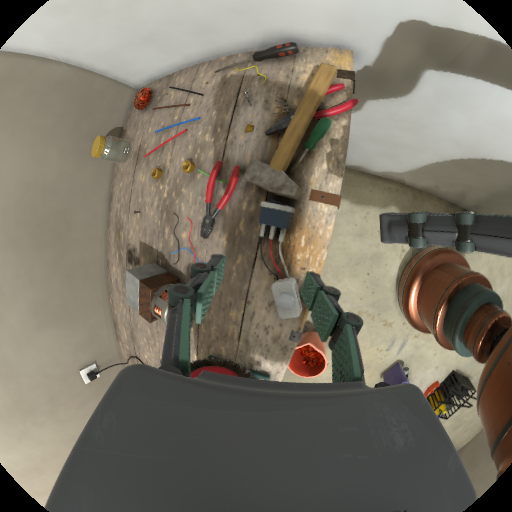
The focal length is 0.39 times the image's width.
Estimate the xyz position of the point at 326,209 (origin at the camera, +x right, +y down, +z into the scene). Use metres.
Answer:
(0.106, -0.070, 0.281)

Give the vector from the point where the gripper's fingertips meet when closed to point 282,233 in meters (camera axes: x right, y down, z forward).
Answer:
(0.032, -0.058, 0.129)

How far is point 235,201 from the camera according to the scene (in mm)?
337

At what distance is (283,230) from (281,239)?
0.55 inches

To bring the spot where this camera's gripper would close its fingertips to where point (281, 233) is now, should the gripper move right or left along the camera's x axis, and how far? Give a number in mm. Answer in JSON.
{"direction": "right", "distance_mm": 31}

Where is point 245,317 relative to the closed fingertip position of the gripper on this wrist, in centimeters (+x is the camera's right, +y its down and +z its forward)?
(-2.8, 9.3, 19.6)

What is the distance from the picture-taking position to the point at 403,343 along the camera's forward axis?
1014mm

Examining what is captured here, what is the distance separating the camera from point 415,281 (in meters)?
0.802

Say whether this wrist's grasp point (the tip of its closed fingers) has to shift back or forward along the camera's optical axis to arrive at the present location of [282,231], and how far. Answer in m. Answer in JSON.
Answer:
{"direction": "forward", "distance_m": 0.128}

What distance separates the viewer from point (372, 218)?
1020 millimetres

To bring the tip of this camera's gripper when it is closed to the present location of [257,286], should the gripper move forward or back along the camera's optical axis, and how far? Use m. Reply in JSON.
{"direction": "forward", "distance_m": 0.176}

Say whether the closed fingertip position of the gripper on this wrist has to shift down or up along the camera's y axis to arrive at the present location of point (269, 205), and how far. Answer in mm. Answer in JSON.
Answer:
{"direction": "up", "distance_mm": 100}

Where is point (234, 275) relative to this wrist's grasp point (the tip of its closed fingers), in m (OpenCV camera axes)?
(-0.047, 0.012, 0.191)

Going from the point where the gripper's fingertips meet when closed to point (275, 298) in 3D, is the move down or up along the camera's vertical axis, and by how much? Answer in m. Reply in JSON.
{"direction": "down", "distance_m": 0.043}

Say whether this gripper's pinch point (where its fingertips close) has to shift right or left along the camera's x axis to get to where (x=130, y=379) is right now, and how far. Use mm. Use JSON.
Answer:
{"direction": "left", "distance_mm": 36}

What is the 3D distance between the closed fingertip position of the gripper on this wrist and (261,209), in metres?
0.161

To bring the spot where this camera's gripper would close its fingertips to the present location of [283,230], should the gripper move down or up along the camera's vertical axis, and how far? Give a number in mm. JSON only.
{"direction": "up", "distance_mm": 62}

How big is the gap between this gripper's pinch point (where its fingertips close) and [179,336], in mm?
104
